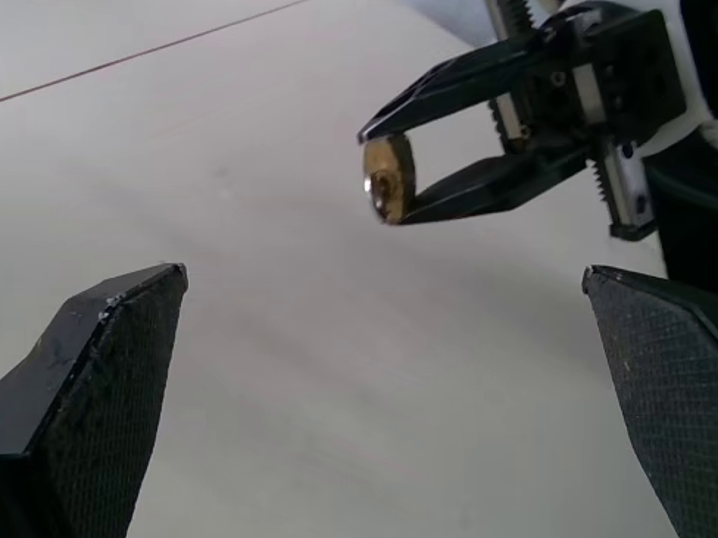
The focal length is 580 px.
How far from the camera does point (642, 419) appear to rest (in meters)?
0.09

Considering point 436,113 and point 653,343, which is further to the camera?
point 436,113

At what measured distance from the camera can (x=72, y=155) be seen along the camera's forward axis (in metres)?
0.25

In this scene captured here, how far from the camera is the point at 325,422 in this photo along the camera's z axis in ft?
0.69

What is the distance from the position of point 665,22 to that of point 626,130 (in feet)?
0.11

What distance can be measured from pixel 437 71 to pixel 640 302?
0.390 ft

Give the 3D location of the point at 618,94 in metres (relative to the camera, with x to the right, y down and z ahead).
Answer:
(0.081, -0.055, 0.182)

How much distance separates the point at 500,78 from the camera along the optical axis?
0.18 m

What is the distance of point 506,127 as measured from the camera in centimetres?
21.9

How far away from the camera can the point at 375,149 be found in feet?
0.55

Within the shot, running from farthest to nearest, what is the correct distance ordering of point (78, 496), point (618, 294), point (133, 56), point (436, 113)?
point (133, 56) → point (436, 113) → point (618, 294) → point (78, 496)

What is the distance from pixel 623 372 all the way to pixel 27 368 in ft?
0.27

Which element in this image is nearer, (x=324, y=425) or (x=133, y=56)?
(x=324, y=425)

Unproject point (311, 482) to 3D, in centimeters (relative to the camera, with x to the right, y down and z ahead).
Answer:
(-1.6, 6.9, 19.0)

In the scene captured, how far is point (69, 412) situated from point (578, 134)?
183mm

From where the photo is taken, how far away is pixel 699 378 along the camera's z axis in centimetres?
7.3

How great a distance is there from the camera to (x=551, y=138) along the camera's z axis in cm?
20.6
